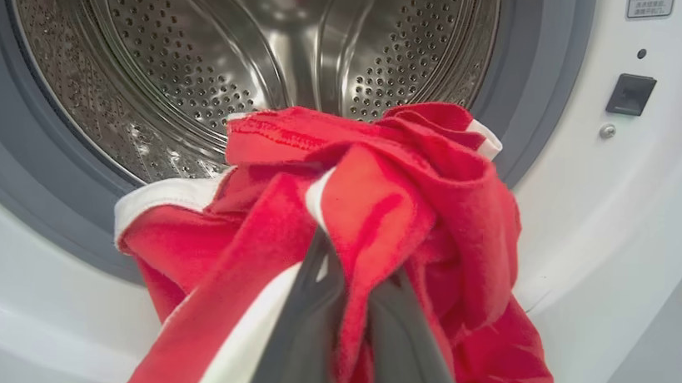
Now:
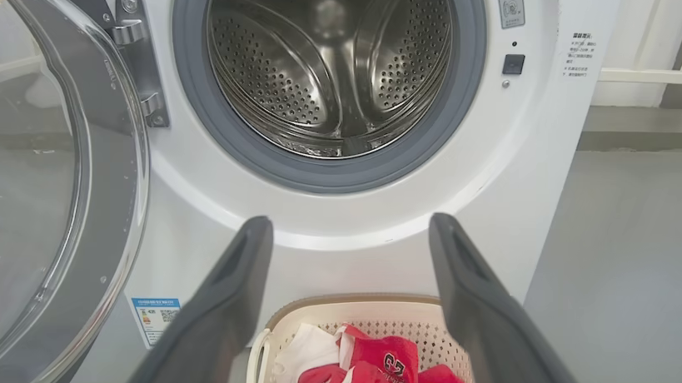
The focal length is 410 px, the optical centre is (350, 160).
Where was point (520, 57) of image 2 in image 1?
[645, 83]
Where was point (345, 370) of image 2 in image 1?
out of view
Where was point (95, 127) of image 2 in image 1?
out of view
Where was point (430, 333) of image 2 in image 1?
out of view
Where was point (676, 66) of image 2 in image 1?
out of view
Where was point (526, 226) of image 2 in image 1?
[584, 371]
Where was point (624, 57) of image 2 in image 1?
hidden
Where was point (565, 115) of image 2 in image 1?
out of view
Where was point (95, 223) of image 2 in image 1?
out of view
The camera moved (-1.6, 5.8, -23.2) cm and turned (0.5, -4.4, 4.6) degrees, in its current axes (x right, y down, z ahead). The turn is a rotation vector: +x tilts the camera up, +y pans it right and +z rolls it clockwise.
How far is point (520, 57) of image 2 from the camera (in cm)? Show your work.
Match in image 1: (645, 83)
Lens distortion: small
With the camera's turn undone = (645, 83) rotated by (-0.5, 4.4, -4.6) degrees = (687, 56)
Shift in x = 687 − 520 = 167 px
Pixels from centre = 687 − 350 = 337 px
Depth = (focal length × move right − pixels from centre × move ahead) ÷ shift = (410 × (-1.6) − 337 × (-23.2)) ÷ 167 = (-656 − (-7818.4)) ÷ 167 = 7162.4 ÷ 167 = 42.9 cm
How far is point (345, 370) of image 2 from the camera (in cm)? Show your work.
Match in image 1: out of view, so can't triangulate
Estimated depth ≈ 47.0 cm
